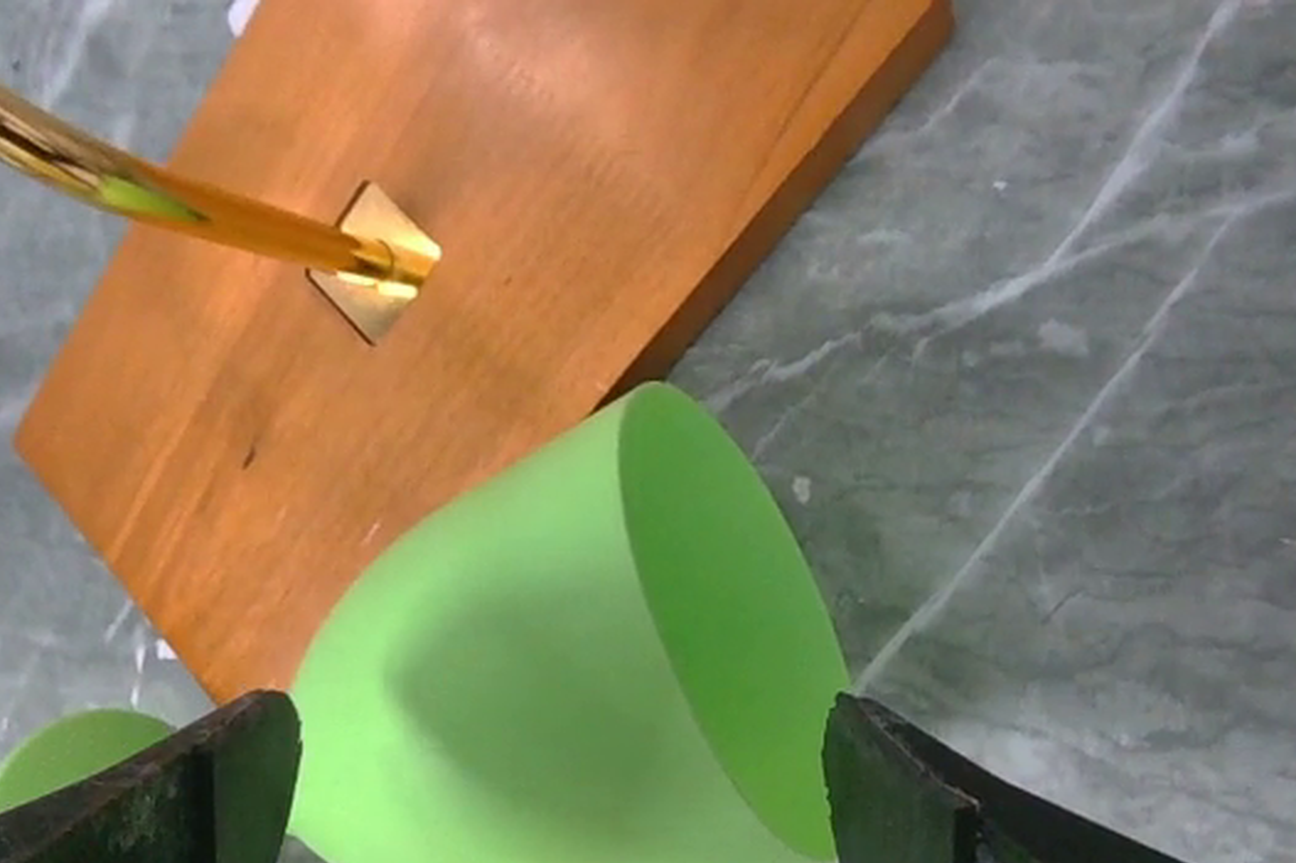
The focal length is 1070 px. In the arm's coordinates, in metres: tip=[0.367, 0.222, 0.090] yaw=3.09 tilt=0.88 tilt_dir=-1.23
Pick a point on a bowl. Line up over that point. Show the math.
Bowl: at (574, 687)
Spot straight below the gripper: (558, 719)
Error right in the picture ≈ 0.004 m
Error up in the picture ≈ 0.005 m
Picture right, in the arm's axes = (cos(yaw), sin(yaw)) = (cos(3.09), sin(3.09)) = (-0.999, 0.052)
Picture up, in the arm's axes = (-sin(yaw), cos(yaw)) = (-0.052, -0.999)
Move = error right * picture right + error up * picture up = 0.004 * (-0.999, 0.052) + 0.005 * (-0.052, -0.999) = (-0.004, -0.005) m
Goal = tip + move = (0.367, 0.222) + (-0.004, -0.005) = (0.363, 0.217) m
Distance to move = sqrt((-0.004)^2 + (-0.005)^2) = 0.006 m
Lined up before the move (within 0.02 m)? 0.006 < 0.02, so yes
